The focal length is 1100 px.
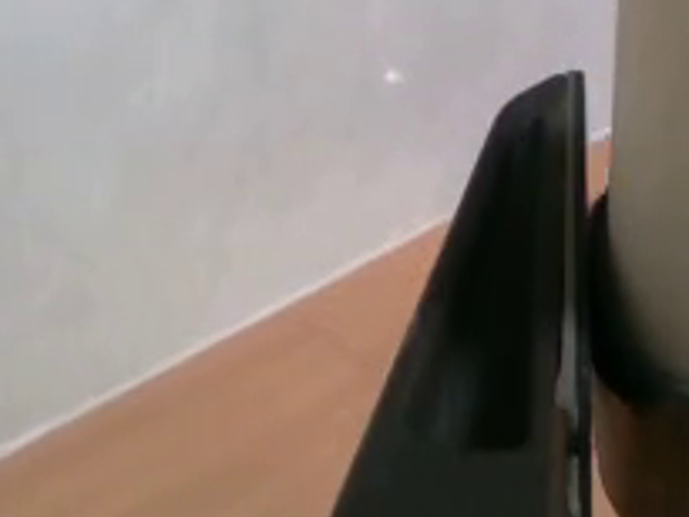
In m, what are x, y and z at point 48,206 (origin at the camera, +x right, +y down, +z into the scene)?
(-0.163, -0.032, 0.678)

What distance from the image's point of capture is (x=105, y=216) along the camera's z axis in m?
0.702

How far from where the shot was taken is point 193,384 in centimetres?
72.0

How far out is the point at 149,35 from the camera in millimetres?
663

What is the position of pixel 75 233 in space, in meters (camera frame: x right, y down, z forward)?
(-0.152, -0.017, 0.695)

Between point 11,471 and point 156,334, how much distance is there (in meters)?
0.123

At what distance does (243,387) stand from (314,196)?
149 millimetres

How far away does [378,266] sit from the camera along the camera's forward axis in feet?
2.643

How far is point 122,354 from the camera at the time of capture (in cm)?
74.9

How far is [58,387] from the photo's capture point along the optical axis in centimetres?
73.4

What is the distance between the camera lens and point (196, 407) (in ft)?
2.289

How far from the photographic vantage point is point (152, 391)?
2.365ft

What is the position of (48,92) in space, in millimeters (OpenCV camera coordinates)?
(-157, -94, 646)

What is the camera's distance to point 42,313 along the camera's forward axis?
0.707 meters
